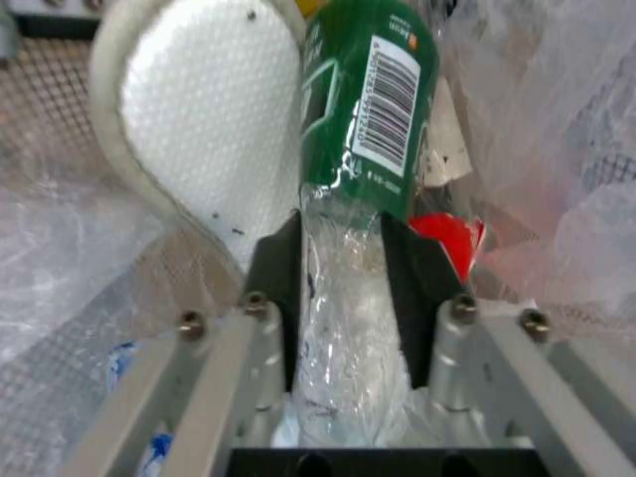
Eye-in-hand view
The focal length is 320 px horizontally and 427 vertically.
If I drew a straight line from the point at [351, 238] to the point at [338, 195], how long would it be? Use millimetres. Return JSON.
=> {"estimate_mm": 13}
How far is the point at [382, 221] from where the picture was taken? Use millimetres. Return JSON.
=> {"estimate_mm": 120}
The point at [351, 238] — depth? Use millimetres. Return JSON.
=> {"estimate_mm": 120}
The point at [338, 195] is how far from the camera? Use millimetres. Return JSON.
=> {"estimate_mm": 120}
